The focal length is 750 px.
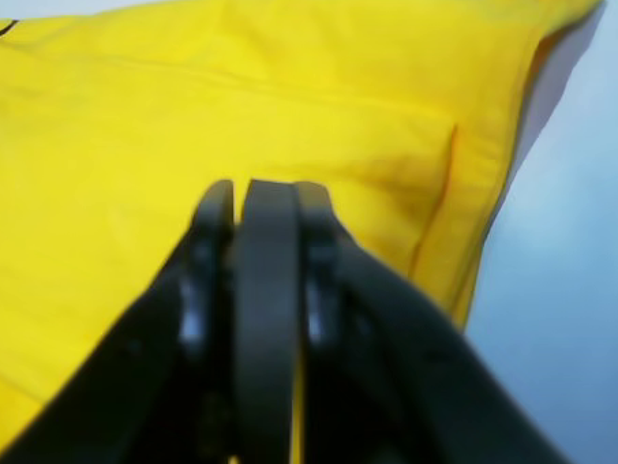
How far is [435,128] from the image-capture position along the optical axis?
242mm

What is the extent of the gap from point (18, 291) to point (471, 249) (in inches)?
7.04

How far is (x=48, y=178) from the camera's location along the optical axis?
0.299m

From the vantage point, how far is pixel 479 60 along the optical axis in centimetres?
23.8

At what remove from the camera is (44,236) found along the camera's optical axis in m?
0.296

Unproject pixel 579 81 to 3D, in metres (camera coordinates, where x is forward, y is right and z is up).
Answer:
(0.233, 0.081, 0.045)

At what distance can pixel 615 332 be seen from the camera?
0.221m

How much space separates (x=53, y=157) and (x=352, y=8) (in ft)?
0.431

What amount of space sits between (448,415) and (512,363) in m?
0.163

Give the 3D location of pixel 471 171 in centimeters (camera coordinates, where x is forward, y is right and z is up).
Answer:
(23.9, 5.0, 1.8)

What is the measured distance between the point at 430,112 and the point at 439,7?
33 mm

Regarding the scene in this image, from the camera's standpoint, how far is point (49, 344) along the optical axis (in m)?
0.287

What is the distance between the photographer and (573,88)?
234mm

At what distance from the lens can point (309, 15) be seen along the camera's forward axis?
0.262 meters

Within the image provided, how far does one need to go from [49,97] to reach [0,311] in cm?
8.9

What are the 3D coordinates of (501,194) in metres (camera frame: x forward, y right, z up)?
(0.236, 0.059, 0.011)

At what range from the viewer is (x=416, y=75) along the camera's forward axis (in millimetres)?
246
